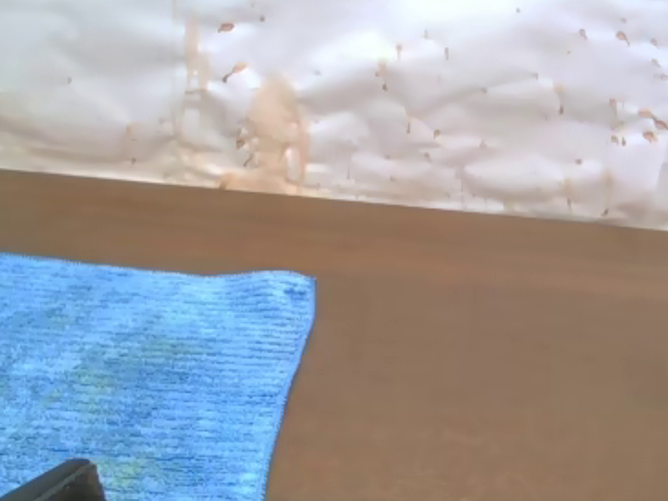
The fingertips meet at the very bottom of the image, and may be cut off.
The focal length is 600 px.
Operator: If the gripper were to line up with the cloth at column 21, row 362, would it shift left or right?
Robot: left
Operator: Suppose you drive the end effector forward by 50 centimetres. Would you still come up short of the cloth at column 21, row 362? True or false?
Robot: false
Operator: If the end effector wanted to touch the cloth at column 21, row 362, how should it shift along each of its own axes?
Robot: left by 23.2 centimetres / down by 13.4 centimetres / forward by 21.2 centimetres
